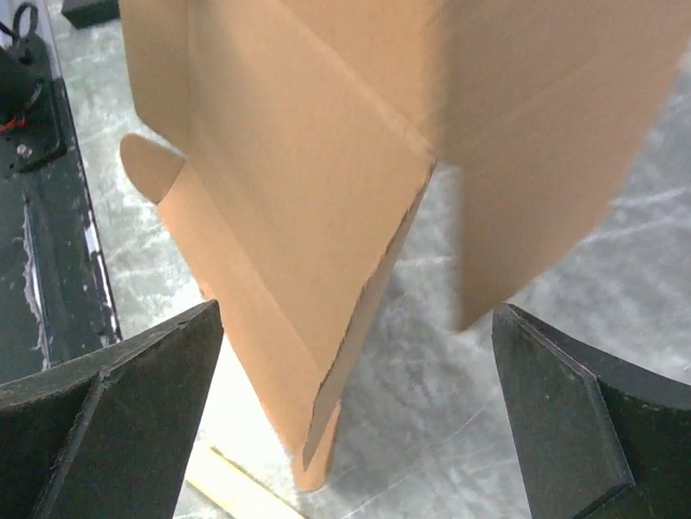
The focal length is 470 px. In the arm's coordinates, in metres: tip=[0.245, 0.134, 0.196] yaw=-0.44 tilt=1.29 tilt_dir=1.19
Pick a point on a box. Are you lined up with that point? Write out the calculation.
Box: pixel (310, 97)
Going straight down, the gripper lands at: (421, 394)
Gap right in the image ≈ -0.030 m
Gap up in the image ≈ 0.116 m
Image right, in the arm's axes = (cos(yaw), sin(yaw)) = (cos(-0.44), sin(-0.44)) = (0.905, -0.426)
Image up, in the arm's axes = (-sin(yaw), cos(yaw)) = (0.426, 0.905)
Move = gap right × image right + gap up × image up = -0.030 × (0.905, -0.426) + 0.116 × (0.426, 0.905) = (0.022, 0.118) m
Goal = tip + move = (0.245, 0.134) + (0.022, 0.118) = (0.267, 0.252) m
Distance to move = √(0.022² + 0.118²) = 0.120 m
Lined up (within 0.02 m)? 0.120 ≥ 0.02, so no
